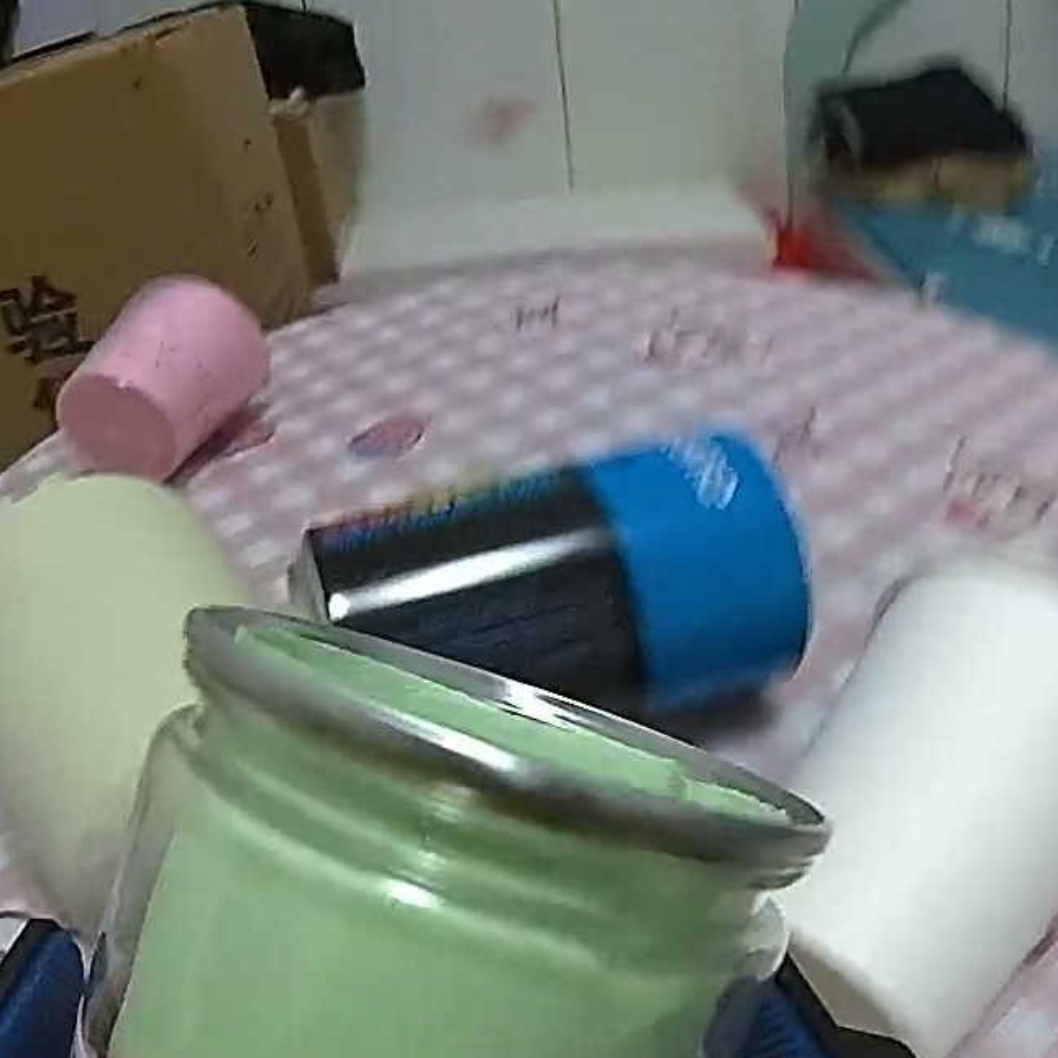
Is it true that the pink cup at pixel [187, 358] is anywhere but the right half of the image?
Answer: yes
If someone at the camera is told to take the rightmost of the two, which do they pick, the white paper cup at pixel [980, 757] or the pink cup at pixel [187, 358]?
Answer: the white paper cup
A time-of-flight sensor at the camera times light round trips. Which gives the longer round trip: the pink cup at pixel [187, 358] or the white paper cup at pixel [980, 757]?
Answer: the pink cup
